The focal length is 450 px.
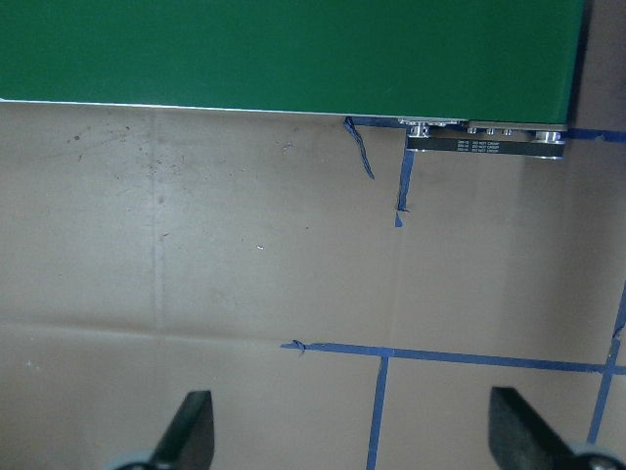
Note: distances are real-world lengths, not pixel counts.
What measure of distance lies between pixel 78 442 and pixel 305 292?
0.33 m

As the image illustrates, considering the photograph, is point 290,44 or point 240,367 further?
point 240,367

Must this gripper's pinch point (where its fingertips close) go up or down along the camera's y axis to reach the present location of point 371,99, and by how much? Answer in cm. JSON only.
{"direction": "up", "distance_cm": 16.6}

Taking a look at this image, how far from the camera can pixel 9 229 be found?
0.48 metres

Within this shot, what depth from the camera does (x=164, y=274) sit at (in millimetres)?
481

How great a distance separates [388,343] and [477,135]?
23.2cm

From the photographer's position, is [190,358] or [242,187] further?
[190,358]

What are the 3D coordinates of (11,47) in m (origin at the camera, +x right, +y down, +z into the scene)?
(-0.249, -0.154, 0.370)

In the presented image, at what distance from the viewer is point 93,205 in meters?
0.47

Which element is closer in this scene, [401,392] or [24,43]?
[24,43]

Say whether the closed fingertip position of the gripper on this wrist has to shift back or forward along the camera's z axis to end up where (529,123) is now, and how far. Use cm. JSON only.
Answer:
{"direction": "forward", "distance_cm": 20.0}

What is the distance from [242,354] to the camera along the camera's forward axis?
0.50m

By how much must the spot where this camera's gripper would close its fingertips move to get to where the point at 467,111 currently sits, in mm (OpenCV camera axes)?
(109, -156, 201)

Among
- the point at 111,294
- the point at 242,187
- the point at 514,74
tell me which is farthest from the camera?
the point at 111,294

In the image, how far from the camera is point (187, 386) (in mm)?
509

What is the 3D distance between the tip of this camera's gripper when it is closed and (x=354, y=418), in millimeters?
378

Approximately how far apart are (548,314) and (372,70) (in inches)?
12.19

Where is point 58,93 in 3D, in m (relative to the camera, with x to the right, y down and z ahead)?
(-0.212, -0.117, 0.375)

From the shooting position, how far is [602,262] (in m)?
0.46

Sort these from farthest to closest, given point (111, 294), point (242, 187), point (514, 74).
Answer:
point (111, 294) → point (242, 187) → point (514, 74)

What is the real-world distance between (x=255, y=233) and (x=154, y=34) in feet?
0.66

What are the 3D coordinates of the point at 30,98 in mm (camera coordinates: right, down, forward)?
(-236, -114, 376)

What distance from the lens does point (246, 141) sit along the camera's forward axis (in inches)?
17.59

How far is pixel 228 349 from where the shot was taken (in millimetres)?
496

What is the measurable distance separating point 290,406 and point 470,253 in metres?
0.26

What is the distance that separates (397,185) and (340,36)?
15.4cm

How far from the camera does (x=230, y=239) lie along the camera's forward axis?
1.540 ft
